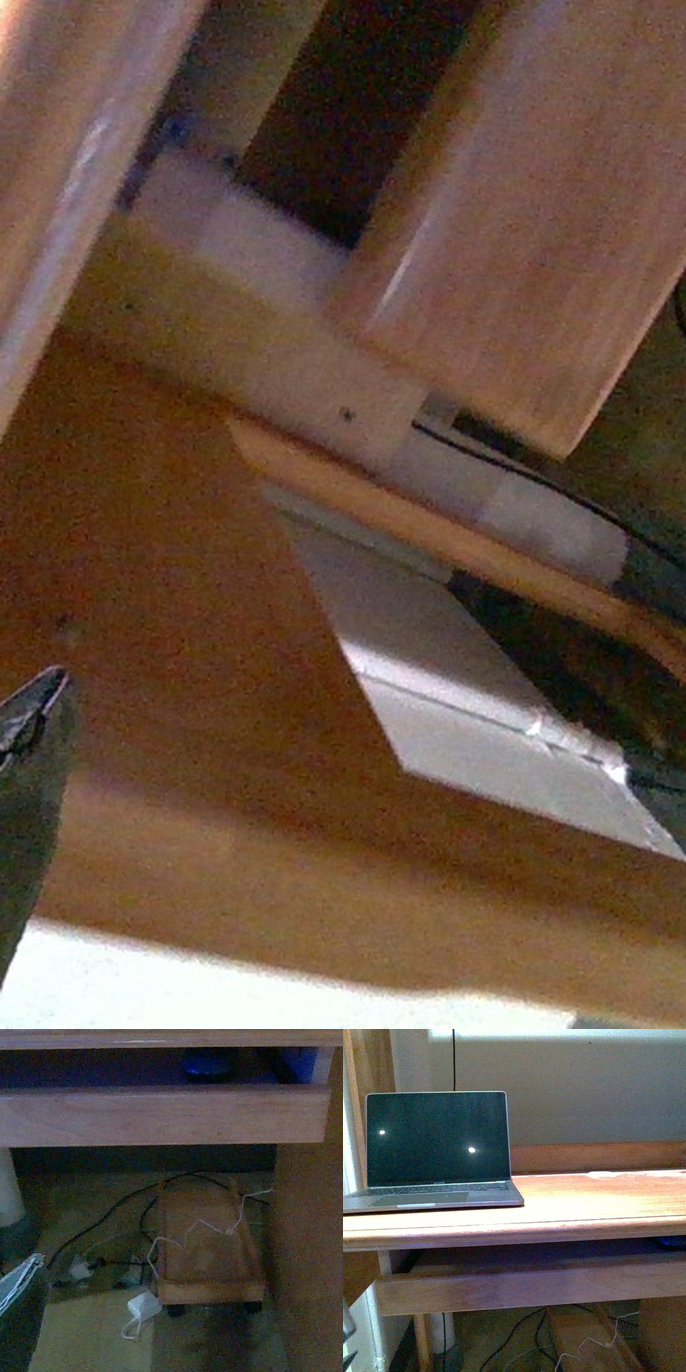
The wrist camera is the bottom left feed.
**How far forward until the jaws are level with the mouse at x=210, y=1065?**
29.0 cm

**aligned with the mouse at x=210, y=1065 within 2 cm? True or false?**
false

